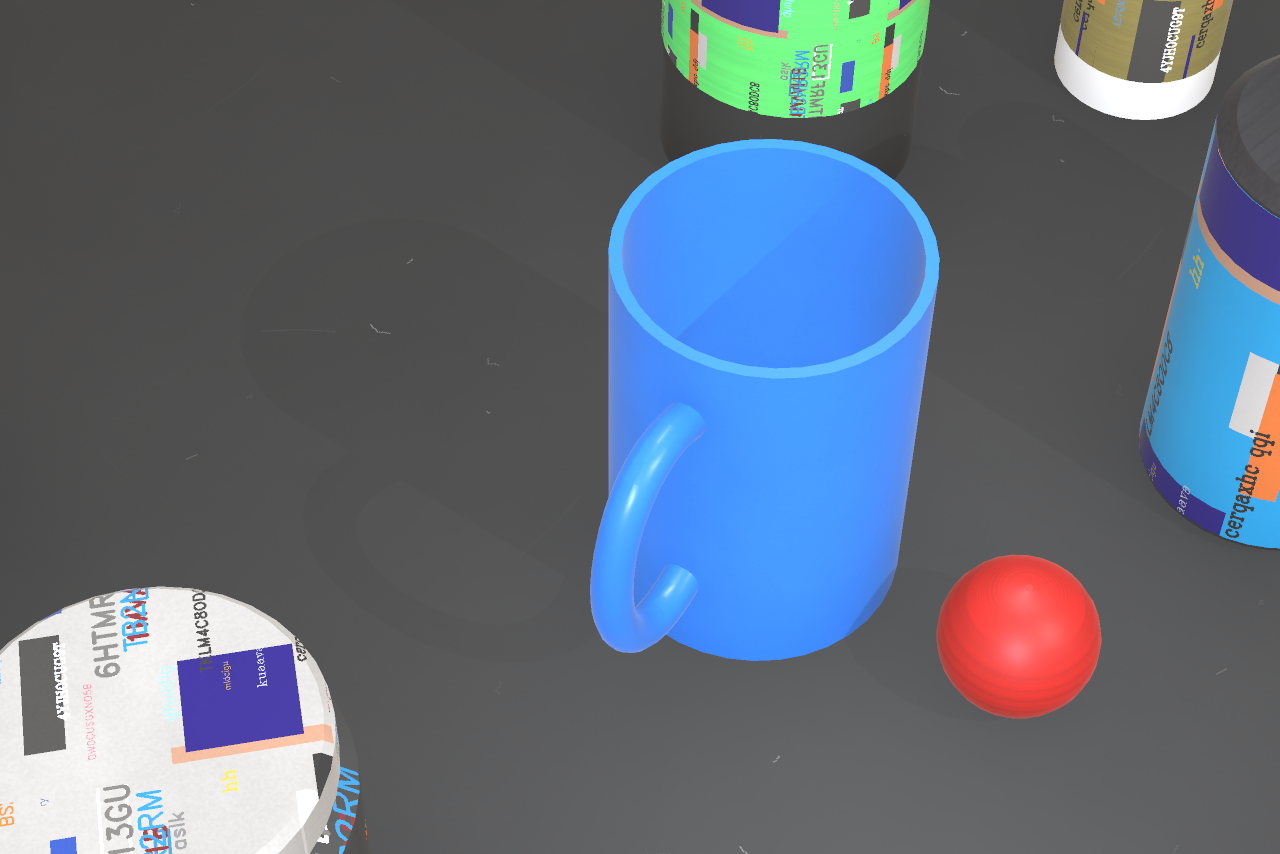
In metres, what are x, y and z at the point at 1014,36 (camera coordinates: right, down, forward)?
(0.117, -0.122, 0.792)

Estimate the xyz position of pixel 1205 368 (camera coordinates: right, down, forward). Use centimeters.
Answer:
(13.9, -1.4, 62.6)

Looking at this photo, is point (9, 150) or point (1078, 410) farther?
point (9, 150)

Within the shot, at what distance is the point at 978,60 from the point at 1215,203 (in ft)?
0.653

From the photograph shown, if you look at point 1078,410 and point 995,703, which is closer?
point 995,703

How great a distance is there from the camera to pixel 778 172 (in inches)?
23.99

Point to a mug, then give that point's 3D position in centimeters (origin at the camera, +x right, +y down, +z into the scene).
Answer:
(753,444), at (2.6, 0.4, 57.5)

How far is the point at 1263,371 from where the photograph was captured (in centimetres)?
61.2

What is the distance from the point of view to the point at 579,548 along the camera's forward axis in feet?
2.173

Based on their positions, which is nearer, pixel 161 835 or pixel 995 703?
pixel 161 835

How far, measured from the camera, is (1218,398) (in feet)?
2.060

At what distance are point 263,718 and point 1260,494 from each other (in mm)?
278

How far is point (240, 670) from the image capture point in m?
0.498

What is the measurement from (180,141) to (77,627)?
0.934 feet

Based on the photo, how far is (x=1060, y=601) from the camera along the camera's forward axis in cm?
60.5

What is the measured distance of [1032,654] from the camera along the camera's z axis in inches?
23.68

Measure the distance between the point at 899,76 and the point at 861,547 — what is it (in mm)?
162

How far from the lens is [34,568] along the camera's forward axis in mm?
656
